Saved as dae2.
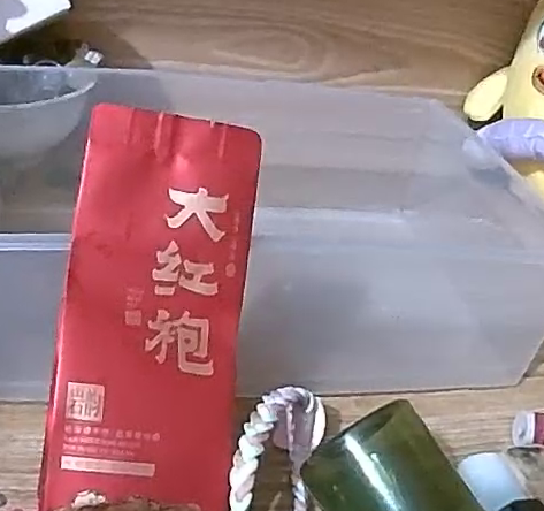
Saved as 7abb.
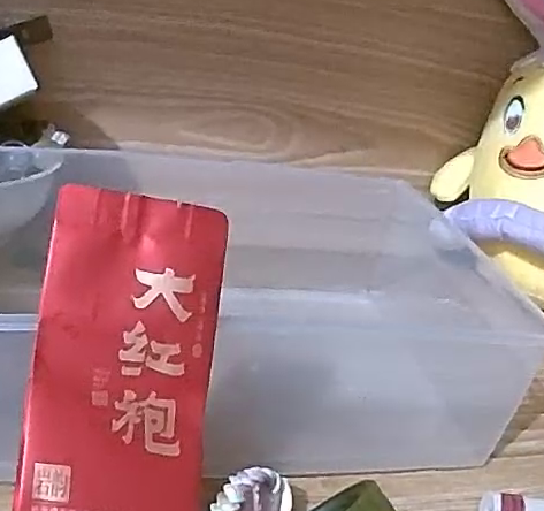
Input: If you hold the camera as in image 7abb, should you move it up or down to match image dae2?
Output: down
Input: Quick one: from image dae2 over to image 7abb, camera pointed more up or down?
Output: up
